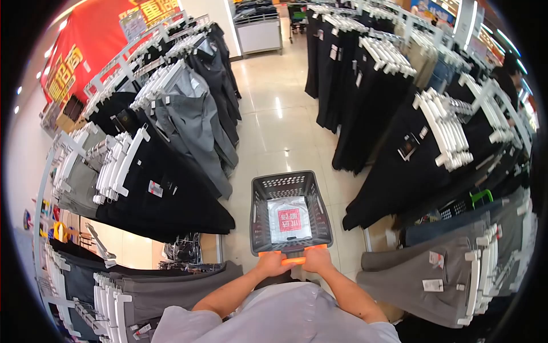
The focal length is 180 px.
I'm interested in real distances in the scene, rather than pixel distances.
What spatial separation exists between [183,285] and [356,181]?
1531 millimetres

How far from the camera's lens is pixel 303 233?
4.239 ft

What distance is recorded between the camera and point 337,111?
1.542 meters

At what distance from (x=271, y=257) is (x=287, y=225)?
835 mm

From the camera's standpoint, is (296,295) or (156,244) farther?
(156,244)

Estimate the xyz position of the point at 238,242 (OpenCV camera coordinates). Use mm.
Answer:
(-318, 603, 1406)

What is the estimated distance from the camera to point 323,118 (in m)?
1.747

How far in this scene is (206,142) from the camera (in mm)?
958

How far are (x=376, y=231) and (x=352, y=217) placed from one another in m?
0.260

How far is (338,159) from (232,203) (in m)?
1.011

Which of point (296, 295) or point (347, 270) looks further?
point (347, 270)

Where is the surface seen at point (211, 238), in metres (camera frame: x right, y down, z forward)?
(-0.538, 0.562, 1.351)

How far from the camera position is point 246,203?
1555 mm

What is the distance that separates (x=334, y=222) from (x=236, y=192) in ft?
3.008

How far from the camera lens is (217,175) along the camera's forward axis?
1.285 m

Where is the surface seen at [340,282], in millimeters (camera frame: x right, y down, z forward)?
(169, 286, 365)

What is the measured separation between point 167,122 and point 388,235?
5.727 feet

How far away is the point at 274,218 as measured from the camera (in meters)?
1.352

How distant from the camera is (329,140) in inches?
67.66

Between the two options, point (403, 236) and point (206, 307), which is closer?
point (206, 307)

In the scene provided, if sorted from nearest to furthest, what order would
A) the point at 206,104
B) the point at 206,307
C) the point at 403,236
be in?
the point at 206,307, the point at 206,104, the point at 403,236

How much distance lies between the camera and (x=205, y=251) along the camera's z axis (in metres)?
1.290

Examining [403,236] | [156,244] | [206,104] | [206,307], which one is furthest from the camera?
[156,244]
